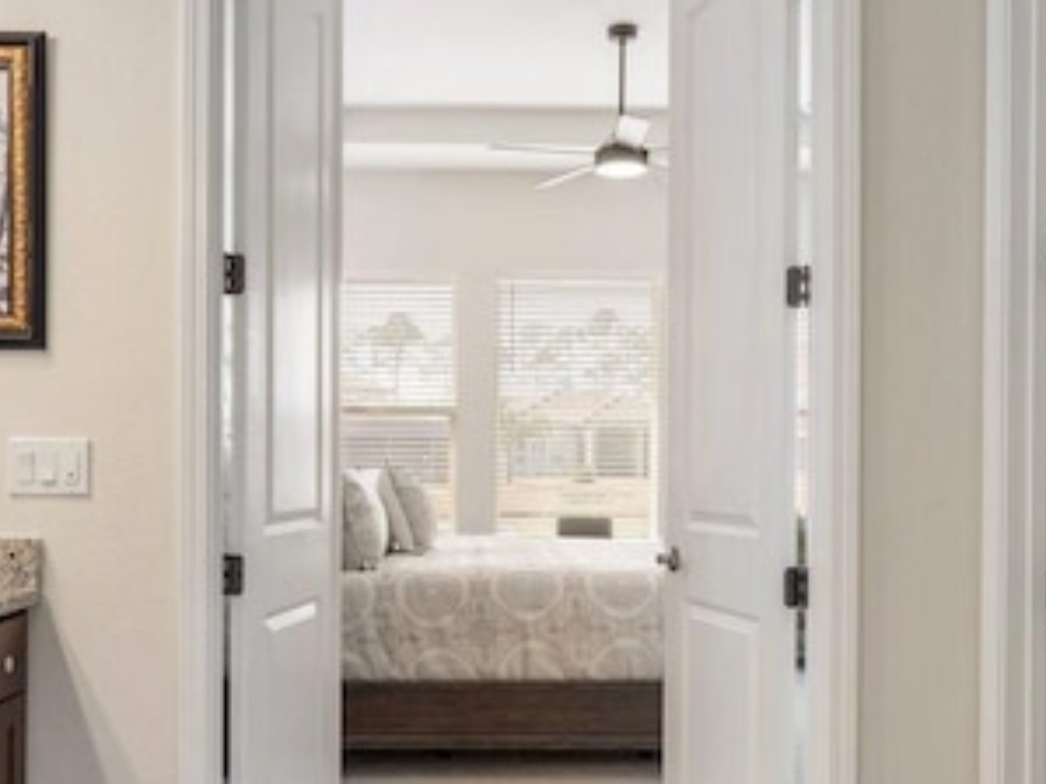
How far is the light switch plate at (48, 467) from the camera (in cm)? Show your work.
Edge pixels: (5, 467), (91, 467)
Real size ≈ 17.1 cm
Apparent size = 91 − 5 = 86 px
Focal length ≈ 1290 px
Depth = focal length × real size ÷ apparent size = 1290 × 17.1 ÷ 86 = 256.5 cm
